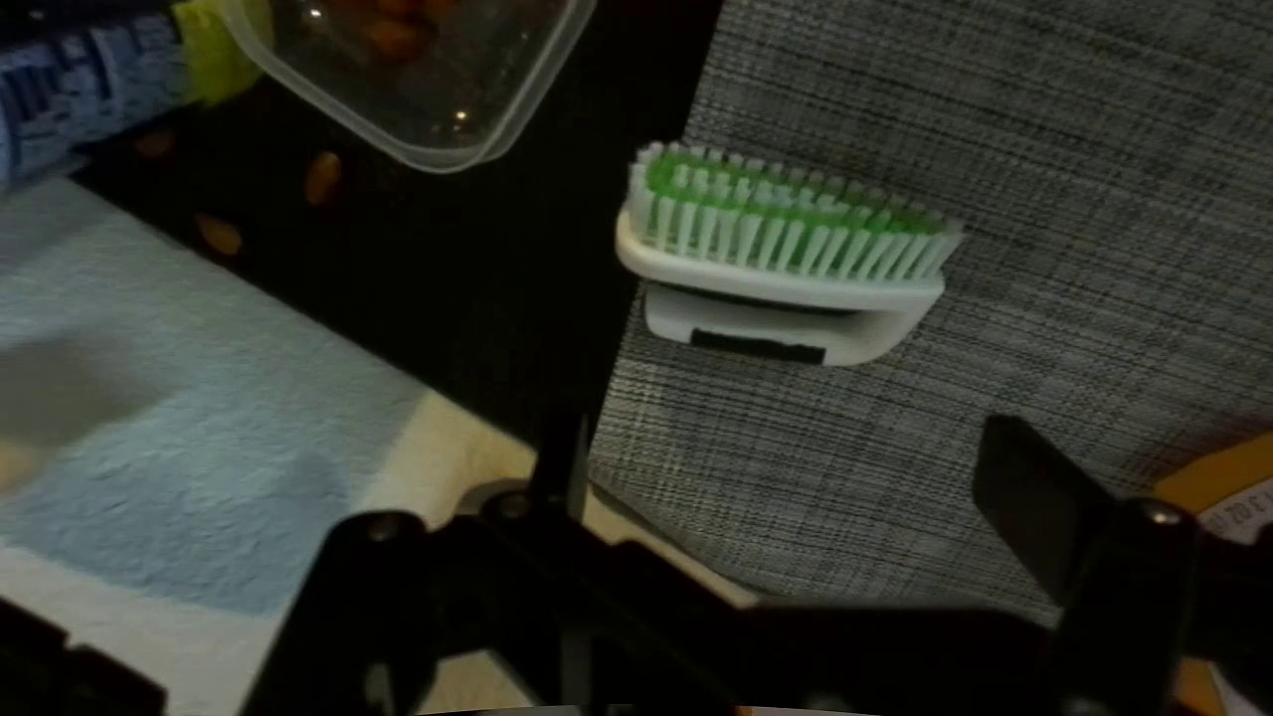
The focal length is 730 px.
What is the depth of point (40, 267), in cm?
28.5
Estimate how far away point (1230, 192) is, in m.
0.224
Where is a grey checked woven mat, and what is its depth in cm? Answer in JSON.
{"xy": [1074, 229], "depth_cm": 23.7}
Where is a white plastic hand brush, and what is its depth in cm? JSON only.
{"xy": [786, 250], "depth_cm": 21.6}
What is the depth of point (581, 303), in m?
0.277
